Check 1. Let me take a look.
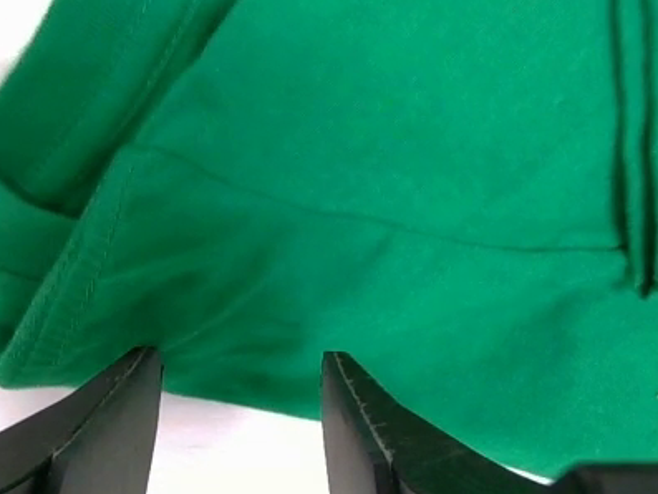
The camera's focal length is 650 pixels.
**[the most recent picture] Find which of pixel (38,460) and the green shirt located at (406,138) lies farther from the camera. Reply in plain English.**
My answer is the green shirt located at (406,138).

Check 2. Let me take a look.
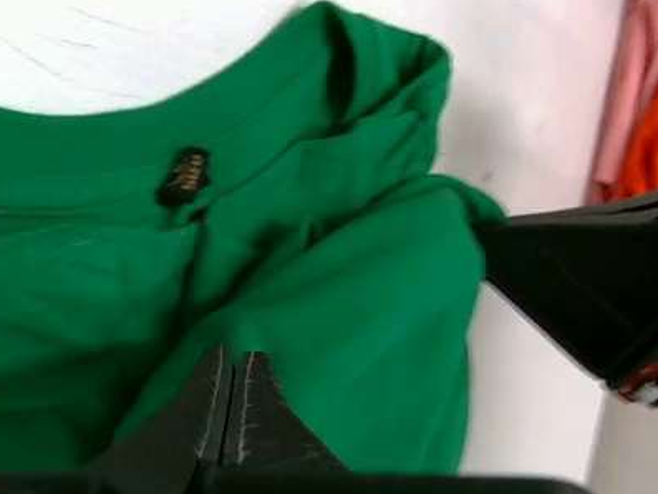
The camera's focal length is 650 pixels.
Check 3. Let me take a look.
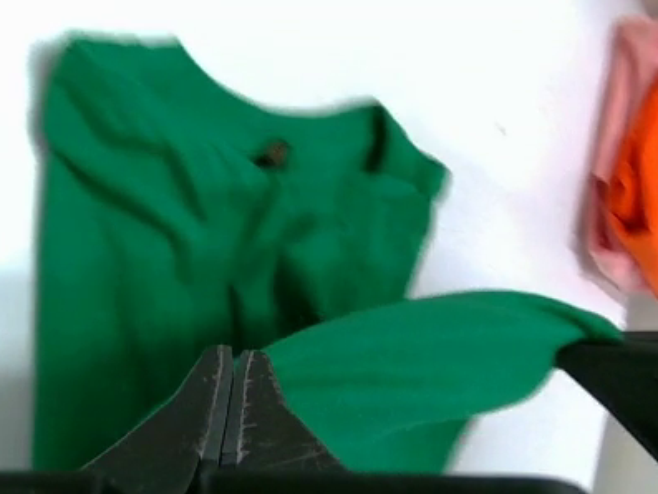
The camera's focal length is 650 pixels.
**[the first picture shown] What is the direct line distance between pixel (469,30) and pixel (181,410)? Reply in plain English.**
Close to 11.8 cm.

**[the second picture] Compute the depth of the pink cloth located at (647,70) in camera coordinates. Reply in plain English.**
I'd say 49.8 cm.

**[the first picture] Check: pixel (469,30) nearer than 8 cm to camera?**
nope

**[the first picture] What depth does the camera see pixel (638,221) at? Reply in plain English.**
Around 17.9 cm.

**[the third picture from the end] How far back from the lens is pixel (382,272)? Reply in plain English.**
Looks like 16.6 cm.

